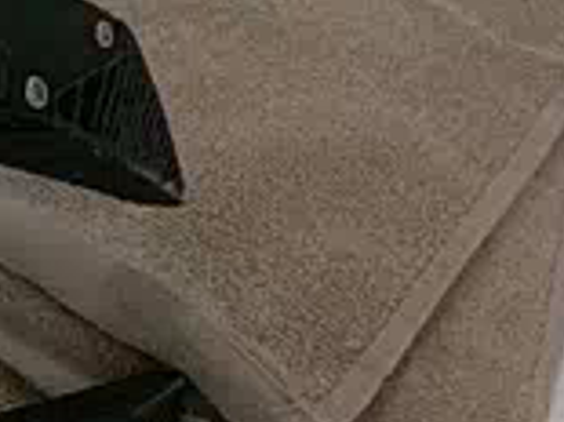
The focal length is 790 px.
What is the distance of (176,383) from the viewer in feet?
0.632

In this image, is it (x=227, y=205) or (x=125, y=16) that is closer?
(x=227, y=205)

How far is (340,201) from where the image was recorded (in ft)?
0.821

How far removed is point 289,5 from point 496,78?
8.2 centimetres

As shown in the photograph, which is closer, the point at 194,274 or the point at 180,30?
the point at 194,274

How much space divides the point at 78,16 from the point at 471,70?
0.175 metres

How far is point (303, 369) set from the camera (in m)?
0.212

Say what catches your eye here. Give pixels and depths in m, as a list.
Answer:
- towel (405, 125): 0.277 m

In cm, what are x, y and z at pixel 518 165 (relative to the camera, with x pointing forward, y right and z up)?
(27.6, 8.4, 1.7)

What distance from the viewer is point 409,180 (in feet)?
0.857

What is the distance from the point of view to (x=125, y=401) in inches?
7.08

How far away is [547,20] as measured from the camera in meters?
0.329

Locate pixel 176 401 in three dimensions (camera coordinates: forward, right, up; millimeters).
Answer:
(192, -24, -45)

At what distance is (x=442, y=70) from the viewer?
0.300 m

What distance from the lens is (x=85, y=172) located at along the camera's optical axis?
0.183 meters

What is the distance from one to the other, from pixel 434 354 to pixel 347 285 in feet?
0.109

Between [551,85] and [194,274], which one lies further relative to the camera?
[551,85]

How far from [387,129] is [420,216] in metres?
0.038
